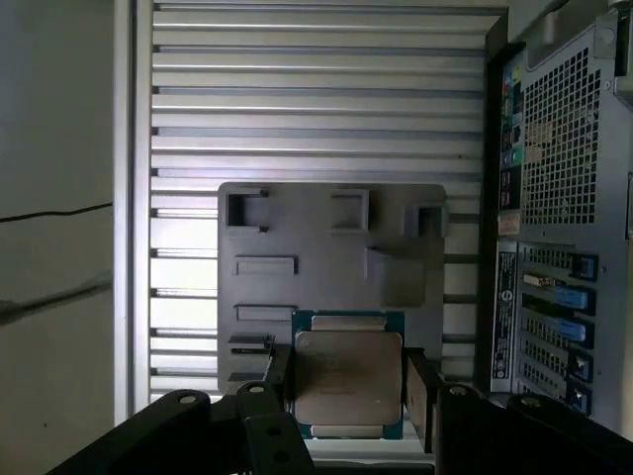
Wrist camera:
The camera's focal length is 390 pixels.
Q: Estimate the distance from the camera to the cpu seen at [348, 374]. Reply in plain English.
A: 0.156 m or so.
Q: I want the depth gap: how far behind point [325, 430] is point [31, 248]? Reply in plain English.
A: Just about 1.064 m.
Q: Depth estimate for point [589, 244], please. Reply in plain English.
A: Estimated at 0.236 m.
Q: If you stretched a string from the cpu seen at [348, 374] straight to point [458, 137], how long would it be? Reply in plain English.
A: Approximately 0.295 m.
